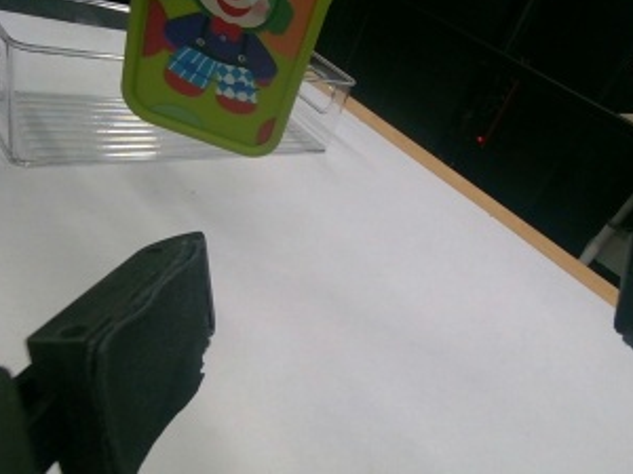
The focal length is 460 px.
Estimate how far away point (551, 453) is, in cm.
24.4
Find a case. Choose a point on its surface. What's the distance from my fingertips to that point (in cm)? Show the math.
Where the fingertips would meet: at (410, 247), depth ≈ 11.2 cm
Case: at (228, 41), depth ≈ 12.4 cm
Forward = object depth − fingertip depth = 12.4 − 11.2 = 1.2 cm
Right of the fingertips ≈ -4.8 cm
Down from the fingertips ≈ -5.5 cm
Total distance = √(forward² + right² + down²) = √(1.2² + (-4.8)² + (-5.5)²) = 7.4 cm
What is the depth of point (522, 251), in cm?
43.5
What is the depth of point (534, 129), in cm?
178.3
